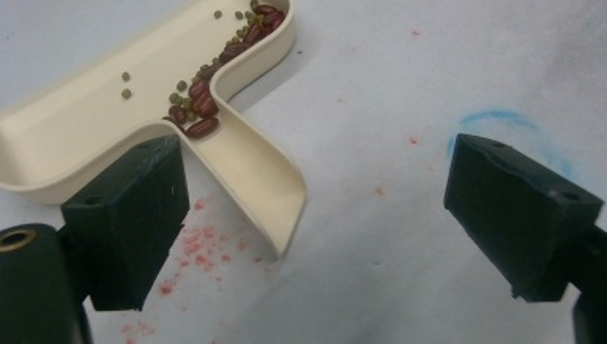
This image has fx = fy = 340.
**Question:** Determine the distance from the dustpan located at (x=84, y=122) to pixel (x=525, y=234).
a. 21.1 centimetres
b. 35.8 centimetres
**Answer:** a

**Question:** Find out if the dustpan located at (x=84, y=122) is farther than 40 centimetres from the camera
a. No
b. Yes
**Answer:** a

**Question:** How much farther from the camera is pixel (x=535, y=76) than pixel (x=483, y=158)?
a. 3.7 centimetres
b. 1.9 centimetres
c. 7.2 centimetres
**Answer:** c

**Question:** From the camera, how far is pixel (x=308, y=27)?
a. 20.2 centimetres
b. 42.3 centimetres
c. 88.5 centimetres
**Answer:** a

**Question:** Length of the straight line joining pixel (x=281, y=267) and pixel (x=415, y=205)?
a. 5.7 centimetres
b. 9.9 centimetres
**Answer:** a

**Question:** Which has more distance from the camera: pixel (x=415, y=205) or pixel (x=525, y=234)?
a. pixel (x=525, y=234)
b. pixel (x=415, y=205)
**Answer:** b

